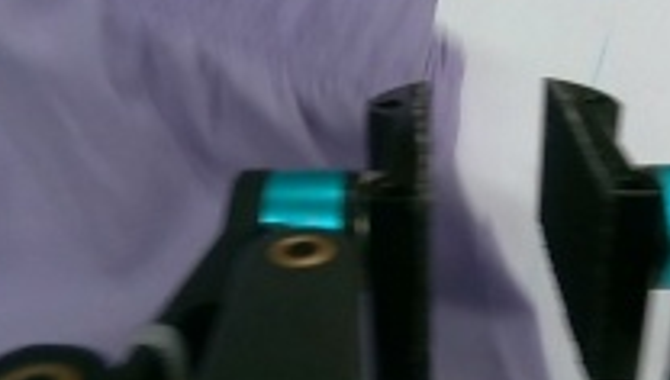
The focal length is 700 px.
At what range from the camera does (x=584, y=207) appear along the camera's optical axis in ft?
0.290

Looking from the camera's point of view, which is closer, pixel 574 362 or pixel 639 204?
pixel 639 204

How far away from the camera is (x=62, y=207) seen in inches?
6.24

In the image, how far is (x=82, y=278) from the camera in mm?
150

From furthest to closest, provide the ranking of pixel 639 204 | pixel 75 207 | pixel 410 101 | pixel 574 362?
pixel 75 207, pixel 574 362, pixel 410 101, pixel 639 204

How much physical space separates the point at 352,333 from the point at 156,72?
0.121 m

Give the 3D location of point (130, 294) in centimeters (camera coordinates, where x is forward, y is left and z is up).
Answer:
(14.4, 3.9, -2.0)

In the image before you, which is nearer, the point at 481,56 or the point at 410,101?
the point at 410,101

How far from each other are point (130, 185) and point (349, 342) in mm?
105

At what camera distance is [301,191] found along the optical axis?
0.087m

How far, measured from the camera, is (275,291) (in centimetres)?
6.8

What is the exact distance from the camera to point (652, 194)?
80mm

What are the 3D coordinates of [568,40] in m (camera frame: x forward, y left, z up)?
(0.171, -0.059, 0.038)

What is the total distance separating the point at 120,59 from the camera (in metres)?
0.172

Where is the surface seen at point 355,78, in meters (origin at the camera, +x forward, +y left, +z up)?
(0.162, -0.005, 0.026)

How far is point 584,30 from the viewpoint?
6.79 inches

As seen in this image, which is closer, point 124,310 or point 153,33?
point 124,310

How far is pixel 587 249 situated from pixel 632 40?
104mm

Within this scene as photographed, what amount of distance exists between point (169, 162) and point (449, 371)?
74mm

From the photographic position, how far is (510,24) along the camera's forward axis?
0.176 meters

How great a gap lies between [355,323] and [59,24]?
0.144m

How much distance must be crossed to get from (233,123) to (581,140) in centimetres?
8.7

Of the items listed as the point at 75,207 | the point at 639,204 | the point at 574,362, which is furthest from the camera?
the point at 75,207
